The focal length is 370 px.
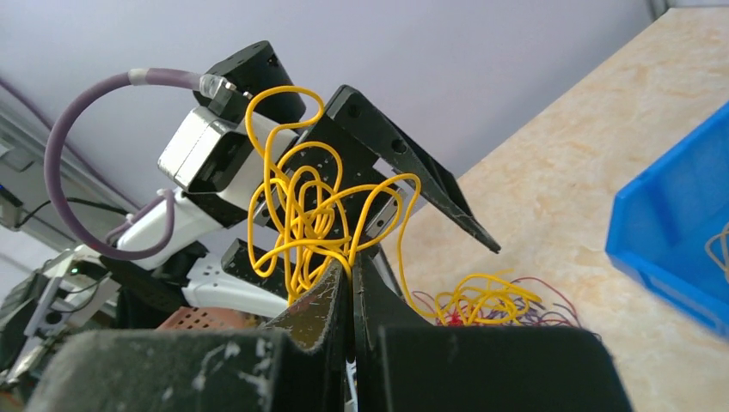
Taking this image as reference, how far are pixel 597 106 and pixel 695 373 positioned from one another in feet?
1.506

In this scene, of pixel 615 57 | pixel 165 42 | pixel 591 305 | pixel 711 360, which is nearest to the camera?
pixel 711 360

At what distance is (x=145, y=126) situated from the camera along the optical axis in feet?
2.112

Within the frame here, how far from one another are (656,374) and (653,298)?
8.1cm

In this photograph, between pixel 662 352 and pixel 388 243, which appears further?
pixel 388 243

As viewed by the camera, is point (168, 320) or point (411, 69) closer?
point (411, 69)

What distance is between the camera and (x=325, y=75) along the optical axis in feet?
2.197

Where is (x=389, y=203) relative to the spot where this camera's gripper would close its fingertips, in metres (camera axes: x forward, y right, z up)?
(0.123, 0.022, 0.024)

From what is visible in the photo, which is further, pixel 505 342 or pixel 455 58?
pixel 455 58

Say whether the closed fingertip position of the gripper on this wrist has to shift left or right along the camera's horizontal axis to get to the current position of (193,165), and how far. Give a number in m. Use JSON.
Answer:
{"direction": "left", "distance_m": 0.087}

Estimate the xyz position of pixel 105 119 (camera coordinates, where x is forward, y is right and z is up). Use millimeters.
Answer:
(627, -443, 152)

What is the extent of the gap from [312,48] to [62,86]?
41.1 cm

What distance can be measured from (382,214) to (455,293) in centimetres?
33.5

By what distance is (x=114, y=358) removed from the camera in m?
0.032

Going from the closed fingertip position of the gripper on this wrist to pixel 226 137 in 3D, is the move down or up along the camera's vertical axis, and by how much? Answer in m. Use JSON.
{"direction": "up", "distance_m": 0.058}

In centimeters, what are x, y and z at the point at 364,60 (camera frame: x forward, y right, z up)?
(67.0, -0.1, 26.8)

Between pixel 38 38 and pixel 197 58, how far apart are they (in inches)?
8.91

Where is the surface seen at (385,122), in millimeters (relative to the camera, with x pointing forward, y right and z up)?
(217, 12, 50)

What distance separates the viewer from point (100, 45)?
0.582 meters

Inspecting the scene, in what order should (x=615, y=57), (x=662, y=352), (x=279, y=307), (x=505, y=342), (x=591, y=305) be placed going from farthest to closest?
1. (x=615, y=57)
2. (x=279, y=307)
3. (x=591, y=305)
4. (x=662, y=352)
5. (x=505, y=342)

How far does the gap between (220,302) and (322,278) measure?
0.446 m

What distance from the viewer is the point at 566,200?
54.6 centimetres

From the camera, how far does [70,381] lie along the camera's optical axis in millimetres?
31

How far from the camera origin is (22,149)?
0.600 meters

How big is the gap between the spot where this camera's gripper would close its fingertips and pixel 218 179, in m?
0.113

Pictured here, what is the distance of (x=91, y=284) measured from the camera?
0.664 meters

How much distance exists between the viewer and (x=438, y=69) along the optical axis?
27.62 inches
